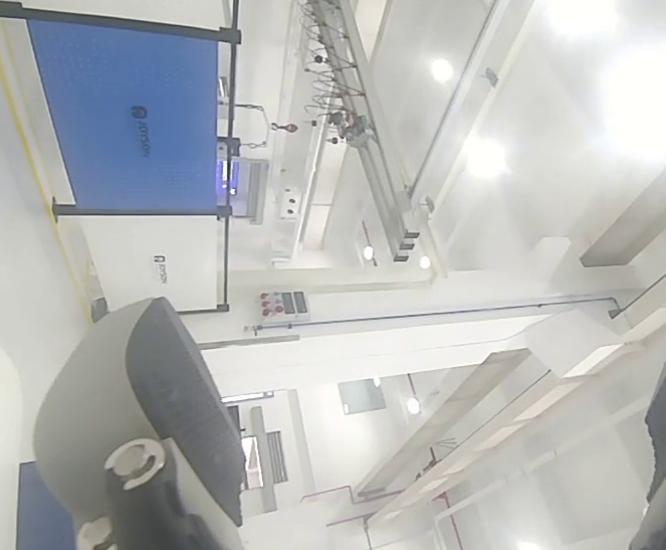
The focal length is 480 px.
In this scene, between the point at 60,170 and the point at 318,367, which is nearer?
the point at 60,170

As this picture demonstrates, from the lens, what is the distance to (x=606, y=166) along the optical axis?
4.578m

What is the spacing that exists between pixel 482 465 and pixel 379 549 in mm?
2376

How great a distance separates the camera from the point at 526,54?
453.1 centimetres

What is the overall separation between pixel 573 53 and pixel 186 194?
11.923 feet

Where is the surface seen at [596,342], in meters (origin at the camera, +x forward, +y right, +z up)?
(4.986, 2.970, -0.749)

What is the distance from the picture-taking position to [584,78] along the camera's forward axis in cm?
431.6

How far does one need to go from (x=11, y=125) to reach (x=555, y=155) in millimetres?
4489

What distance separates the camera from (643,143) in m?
4.252

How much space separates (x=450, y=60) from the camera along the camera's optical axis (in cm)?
515.1

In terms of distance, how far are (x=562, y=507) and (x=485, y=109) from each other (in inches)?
218.34

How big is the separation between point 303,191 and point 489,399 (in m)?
4.164

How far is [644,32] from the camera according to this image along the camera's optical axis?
12.593 ft

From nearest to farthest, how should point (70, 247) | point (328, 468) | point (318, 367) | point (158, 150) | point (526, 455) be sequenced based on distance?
1. point (158, 150)
2. point (70, 247)
3. point (318, 367)
4. point (526, 455)
5. point (328, 468)

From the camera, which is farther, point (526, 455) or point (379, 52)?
point (526, 455)

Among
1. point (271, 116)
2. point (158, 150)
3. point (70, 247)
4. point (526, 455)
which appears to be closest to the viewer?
point (158, 150)

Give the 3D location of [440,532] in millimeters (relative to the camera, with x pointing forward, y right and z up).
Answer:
(8447, 1941, -4822)

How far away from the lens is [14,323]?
2.685 metres

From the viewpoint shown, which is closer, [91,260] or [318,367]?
[91,260]

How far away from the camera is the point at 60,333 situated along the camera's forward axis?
3.446 m

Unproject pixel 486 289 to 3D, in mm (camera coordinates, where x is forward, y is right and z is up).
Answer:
(5100, 1670, -143)

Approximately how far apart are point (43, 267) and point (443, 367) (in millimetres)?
3831

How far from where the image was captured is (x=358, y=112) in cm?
575.6
